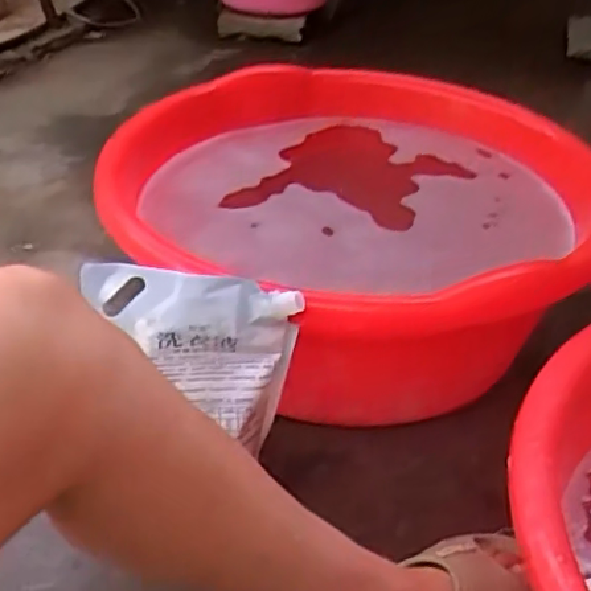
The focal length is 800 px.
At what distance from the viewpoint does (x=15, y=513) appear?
36.2cm

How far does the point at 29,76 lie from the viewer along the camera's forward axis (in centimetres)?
173.4

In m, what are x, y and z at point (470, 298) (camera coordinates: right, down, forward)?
(0.154, 0.002, 0.707)

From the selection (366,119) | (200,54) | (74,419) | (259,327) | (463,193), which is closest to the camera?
(74,419)

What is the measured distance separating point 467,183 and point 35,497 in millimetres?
778

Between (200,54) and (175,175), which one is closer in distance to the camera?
(175,175)

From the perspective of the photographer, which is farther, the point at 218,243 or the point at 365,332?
the point at 218,243

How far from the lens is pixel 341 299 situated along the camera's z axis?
2.308ft

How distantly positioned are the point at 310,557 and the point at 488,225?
0.53 metres

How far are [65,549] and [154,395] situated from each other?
37.8cm

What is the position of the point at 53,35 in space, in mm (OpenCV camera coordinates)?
(-555, -597, 1848)

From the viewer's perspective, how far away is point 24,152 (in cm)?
139.4

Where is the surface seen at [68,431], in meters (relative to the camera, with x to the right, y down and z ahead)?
(-0.107, 0.064, 0.372)

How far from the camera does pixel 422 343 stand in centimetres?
81.1

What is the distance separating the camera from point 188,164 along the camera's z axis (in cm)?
103.9

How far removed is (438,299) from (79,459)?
411mm

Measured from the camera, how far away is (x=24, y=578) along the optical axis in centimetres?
70.4

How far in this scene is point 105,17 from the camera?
6.355ft

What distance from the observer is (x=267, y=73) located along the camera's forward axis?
1129mm

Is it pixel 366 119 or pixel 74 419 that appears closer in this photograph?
pixel 74 419

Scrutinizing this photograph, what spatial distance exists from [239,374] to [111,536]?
0.952 feet

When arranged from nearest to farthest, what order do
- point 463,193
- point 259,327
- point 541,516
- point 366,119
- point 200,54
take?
point 541,516, point 259,327, point 463,193, point 366,119, point 200,54

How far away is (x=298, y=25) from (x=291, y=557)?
168.6 cm
